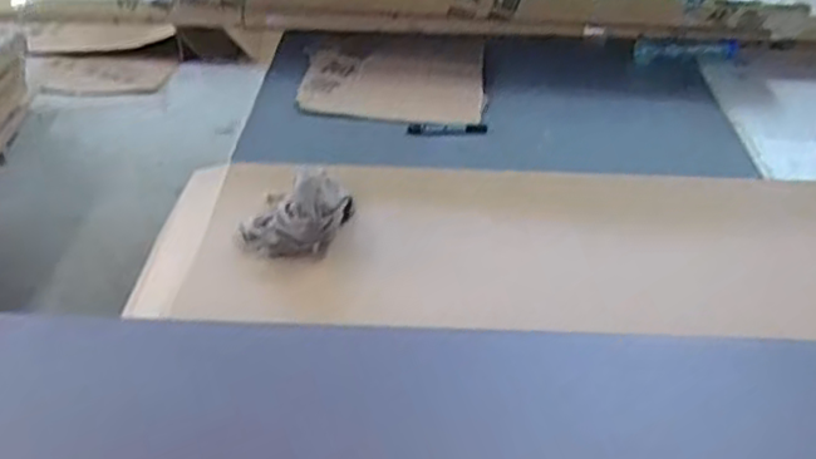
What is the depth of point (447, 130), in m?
1.345
